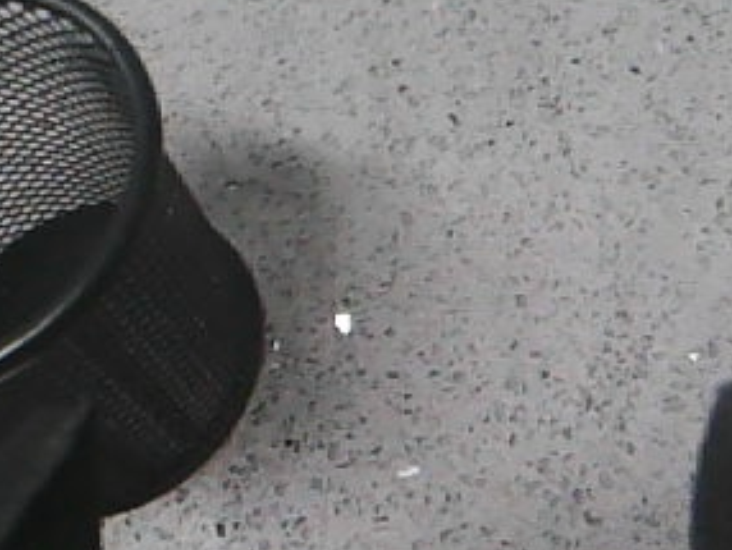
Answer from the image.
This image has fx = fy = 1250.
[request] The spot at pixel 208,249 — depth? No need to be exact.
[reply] Approx. 28 cm
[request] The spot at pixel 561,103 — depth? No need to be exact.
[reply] Approx. 33 cm
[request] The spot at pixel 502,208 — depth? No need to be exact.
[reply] Approx. 32 cm
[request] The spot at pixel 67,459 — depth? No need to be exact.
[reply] Approx. 10 cm
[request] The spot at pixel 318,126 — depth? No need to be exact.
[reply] Approx. 34 cm
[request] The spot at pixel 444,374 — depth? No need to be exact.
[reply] Approx. 30 cm
